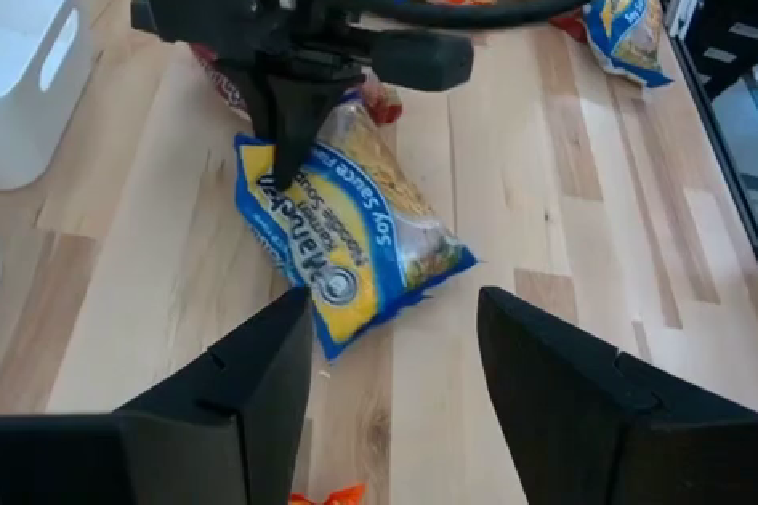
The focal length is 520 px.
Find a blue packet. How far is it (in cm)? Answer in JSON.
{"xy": [359, 241], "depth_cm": 29.3}
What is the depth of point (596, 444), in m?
0.065
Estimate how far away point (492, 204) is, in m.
0.391
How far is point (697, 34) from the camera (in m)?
0.719
